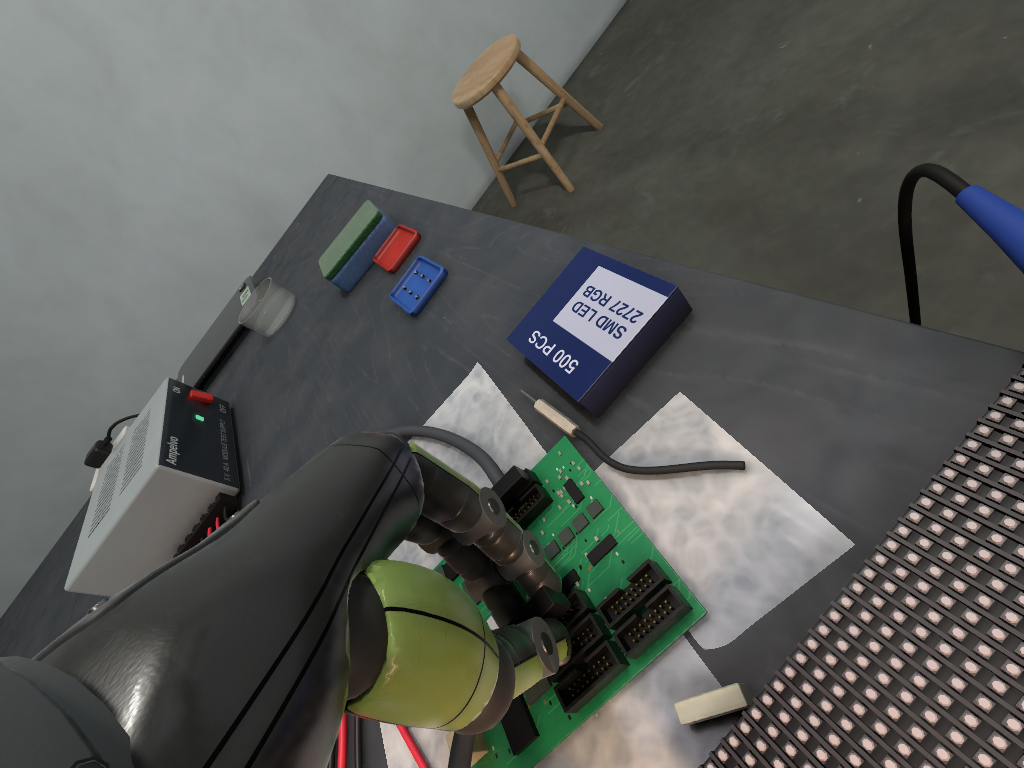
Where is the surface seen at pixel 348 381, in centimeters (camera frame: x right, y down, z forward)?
(-15.0, -0.2, 42.5)

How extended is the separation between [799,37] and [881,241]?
2.717 feet

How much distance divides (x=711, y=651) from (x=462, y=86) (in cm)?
187.2

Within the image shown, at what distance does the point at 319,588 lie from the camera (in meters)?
0.080

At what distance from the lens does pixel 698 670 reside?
15.6cm

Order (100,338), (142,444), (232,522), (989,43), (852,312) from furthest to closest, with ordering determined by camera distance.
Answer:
(100,338), (989,43), (142,444), (852,312), (232,522)

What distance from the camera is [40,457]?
1.704 m

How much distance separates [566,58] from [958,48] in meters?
1.521

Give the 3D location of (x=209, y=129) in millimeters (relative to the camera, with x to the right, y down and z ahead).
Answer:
(-1029, -866, 1582)

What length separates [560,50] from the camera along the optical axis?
6.868ft

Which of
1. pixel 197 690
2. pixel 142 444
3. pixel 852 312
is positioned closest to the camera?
pixel 197 690

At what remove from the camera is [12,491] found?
1.701 metres

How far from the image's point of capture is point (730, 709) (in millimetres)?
139

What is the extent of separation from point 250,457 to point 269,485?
0.262ft

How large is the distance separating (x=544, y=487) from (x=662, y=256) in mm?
1201

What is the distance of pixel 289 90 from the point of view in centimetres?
165.1

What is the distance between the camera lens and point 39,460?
5.597 feet

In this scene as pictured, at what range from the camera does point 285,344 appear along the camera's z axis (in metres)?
0.586

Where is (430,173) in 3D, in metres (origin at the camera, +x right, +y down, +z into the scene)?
(-0.353, -0.913, 2.015)

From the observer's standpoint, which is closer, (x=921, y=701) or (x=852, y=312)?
(x=921, y=701)

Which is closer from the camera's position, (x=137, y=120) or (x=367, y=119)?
(x=137, y=120)

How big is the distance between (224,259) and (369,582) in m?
2.031
